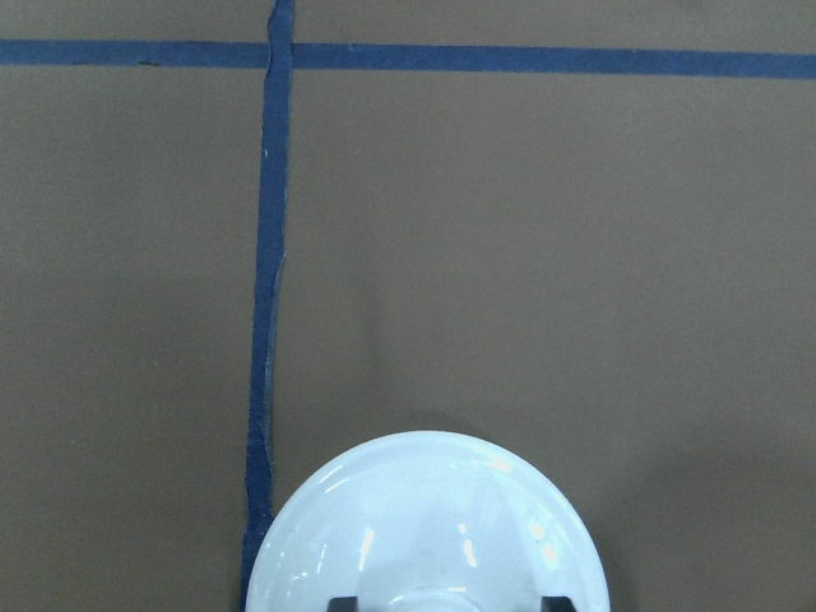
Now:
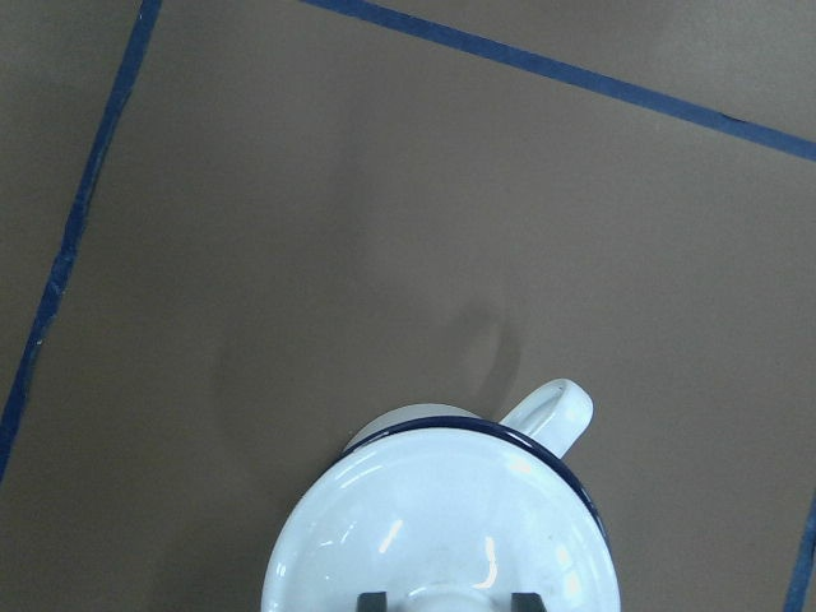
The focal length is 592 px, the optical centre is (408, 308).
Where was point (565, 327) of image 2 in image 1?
out of view
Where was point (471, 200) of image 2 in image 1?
[793, 277]
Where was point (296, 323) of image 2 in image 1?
[613, 525]
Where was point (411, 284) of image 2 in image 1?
[754, 420]
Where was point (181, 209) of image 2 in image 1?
[398, 407]
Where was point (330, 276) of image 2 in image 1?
[638, 441]
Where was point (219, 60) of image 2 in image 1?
[388, 184]
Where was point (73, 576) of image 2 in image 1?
out of view
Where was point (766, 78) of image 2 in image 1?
out of view
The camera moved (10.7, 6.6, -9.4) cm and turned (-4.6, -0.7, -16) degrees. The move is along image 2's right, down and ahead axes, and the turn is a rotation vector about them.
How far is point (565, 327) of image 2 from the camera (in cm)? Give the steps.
Match in image 1: out of view, so can't triangulate
Estimated depth ≈ 29.9 cm
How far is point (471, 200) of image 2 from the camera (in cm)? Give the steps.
Match in image 1: (793, 277)
Lens distortion: small
Corrected for the turn = (793, 277) rotated by (4.6, 0.7, 16) degrees = (804, 339)
Disparity in x = 804 - 471 = 333 px
Pixels from centre = 804 - 408 = 396 px
Depth = (focal length × move right - pixels from centre × move ahead) / disparity = (592 × 10.7 - 396 × (-9.4)) / 333 = (6334.4 - (-3722.4)) / 333 = 10056.8 / 333 = 30.2 cm
